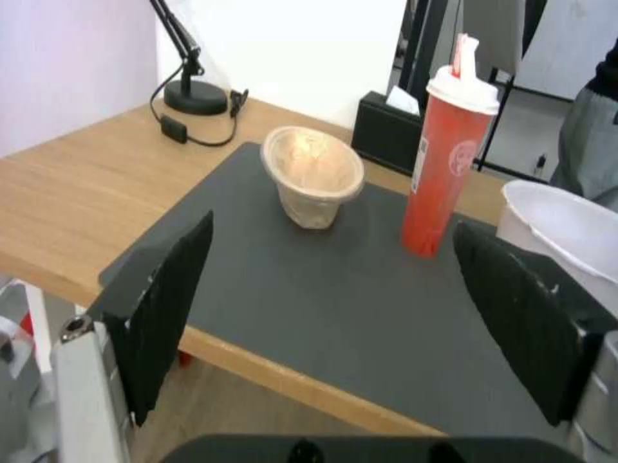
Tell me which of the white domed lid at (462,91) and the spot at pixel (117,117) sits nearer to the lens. white domed lid at (462,91)
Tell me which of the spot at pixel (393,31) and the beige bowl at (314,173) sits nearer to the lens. beige bowl at (314,173)
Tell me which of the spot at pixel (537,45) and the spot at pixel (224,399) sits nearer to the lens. spot at pixel (224,399)
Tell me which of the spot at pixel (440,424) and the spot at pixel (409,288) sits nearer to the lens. spot at pixel (440,424)
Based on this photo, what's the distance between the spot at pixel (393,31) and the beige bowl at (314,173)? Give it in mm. 440
